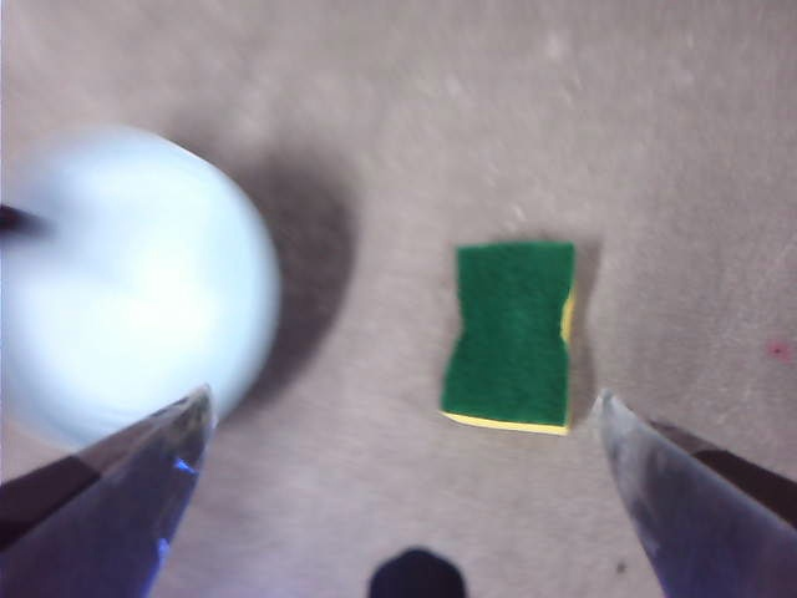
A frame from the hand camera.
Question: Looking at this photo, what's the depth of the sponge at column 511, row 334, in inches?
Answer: 11.7

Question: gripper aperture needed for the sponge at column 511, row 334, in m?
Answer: 0.058

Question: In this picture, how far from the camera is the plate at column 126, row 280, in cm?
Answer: 40.1

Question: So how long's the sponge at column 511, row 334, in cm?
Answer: 10.2

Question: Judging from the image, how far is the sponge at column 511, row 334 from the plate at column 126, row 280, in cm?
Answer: 27.7

